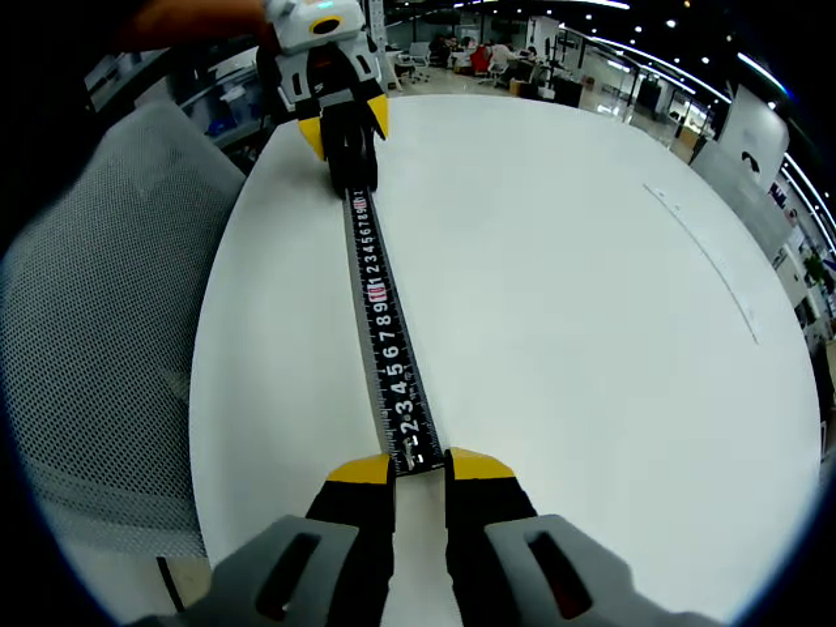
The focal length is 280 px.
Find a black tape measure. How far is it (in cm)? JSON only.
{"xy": [396, 391], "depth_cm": 12.9}
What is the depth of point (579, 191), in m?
0.25
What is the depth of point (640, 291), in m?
0.18
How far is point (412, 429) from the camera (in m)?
0.12
